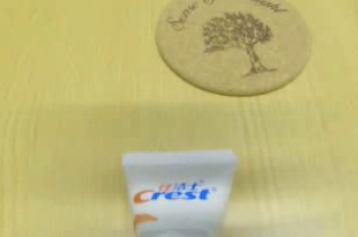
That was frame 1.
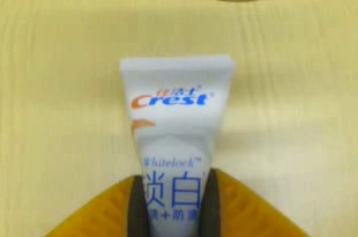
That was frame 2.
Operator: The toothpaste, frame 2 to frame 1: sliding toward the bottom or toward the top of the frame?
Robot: toward the bottom
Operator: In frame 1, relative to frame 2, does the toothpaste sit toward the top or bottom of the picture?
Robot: bottom
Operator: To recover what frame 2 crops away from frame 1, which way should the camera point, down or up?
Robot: up
